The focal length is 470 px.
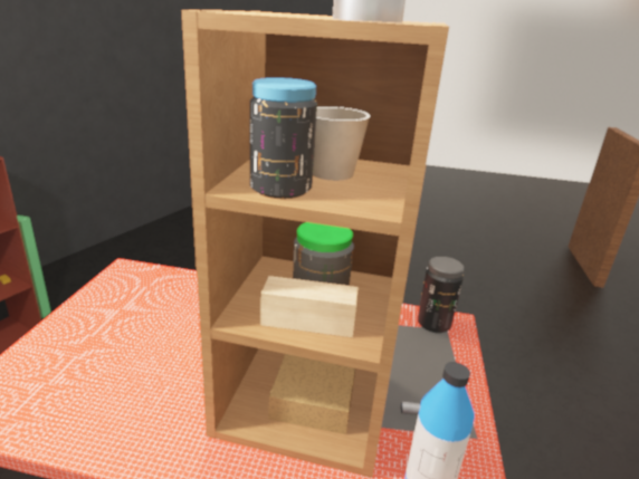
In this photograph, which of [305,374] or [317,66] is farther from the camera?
[305,374]

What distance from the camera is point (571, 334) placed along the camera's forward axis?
8.300ft

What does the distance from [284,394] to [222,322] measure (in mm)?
162

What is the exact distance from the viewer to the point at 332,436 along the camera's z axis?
27.22 inches

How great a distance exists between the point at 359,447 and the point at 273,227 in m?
0.353

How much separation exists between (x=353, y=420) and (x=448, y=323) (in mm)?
324

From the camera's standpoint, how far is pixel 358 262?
751mm

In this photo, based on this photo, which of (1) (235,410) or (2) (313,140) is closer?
(2) (313,140)

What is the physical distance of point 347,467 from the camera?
0.652 meters

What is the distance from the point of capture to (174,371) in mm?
807

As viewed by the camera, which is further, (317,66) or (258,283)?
(258,283)

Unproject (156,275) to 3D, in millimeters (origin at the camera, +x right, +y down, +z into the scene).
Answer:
(-379, 83, 1084)

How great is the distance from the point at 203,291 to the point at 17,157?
246.5cm

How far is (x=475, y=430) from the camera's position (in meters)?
0.740

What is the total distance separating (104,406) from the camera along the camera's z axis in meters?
0.726

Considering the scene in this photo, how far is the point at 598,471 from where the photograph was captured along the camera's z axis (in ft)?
5.790

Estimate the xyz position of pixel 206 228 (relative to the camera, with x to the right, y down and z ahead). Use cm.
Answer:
(-13.1, -1.3, 53.8)

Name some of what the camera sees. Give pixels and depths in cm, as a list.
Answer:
- block (308,306): 59.2 cm
- jar (282,137): 48.6 cm
- cup (337,142): 56.1 cm
- box (312,394): 69.8 cm
